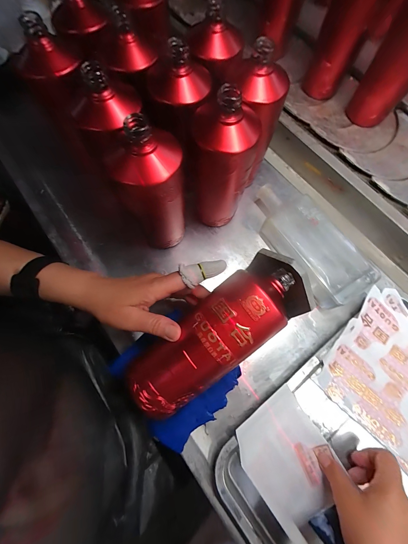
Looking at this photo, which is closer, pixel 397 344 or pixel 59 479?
pixel 59 479

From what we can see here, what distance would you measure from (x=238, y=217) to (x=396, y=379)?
0.347m

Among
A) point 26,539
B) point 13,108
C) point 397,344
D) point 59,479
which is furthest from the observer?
point 13,108

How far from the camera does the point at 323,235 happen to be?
1.244 feet

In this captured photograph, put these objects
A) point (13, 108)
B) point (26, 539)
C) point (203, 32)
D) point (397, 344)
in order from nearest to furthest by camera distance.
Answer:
1. point (26, 539)
2. point (203, 32)
3. point (397, 344)
4. point (13, 108)

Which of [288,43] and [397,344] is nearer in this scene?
[397,344]

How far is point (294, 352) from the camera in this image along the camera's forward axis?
37.7 cm

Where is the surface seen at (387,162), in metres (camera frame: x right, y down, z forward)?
(0.348, -0.212, 0.453)

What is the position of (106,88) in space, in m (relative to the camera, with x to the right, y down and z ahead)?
(-0.105, -0.198, 0.247)

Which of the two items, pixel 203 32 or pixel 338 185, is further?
pixel 338 185

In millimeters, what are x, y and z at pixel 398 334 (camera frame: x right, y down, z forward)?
(300, 95, 381)

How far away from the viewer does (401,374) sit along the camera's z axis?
0.365 meters

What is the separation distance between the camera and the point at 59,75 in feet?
0.939

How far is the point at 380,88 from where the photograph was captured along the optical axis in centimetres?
41.5

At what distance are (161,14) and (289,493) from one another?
0.729 m

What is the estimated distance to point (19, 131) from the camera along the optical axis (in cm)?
49.0

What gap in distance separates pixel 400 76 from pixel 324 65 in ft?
0.426

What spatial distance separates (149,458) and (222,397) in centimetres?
19.6

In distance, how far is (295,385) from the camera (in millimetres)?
341

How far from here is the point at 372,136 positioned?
1.539 feet

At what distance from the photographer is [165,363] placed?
272mm

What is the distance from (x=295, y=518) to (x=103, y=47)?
2.204ft

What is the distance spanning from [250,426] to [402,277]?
15.08 inches
